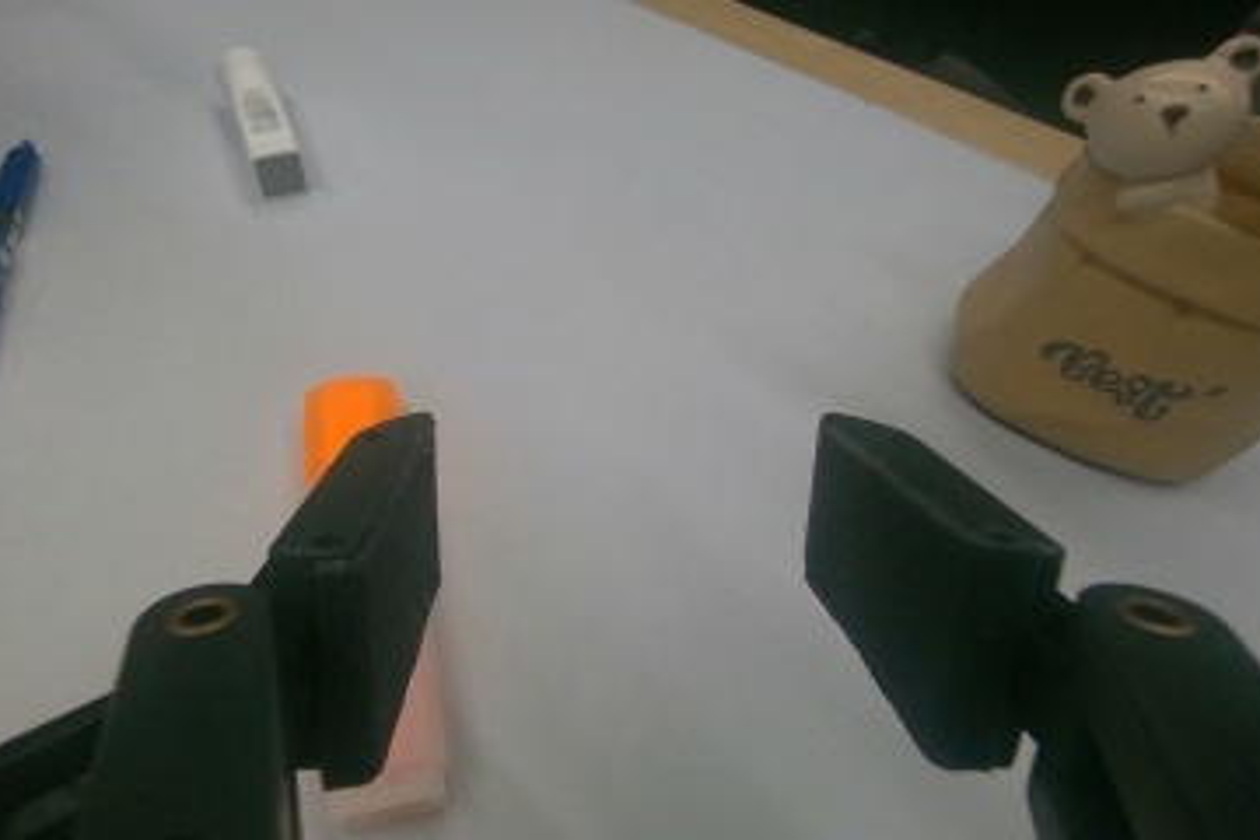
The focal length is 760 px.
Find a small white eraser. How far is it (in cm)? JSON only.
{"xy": [250, 92], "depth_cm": 31.5}
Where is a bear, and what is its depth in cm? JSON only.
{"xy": [1163, 117], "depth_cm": 16.3}
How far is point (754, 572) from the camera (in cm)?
19.5
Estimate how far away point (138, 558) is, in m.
0.193
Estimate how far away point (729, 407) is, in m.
0.233
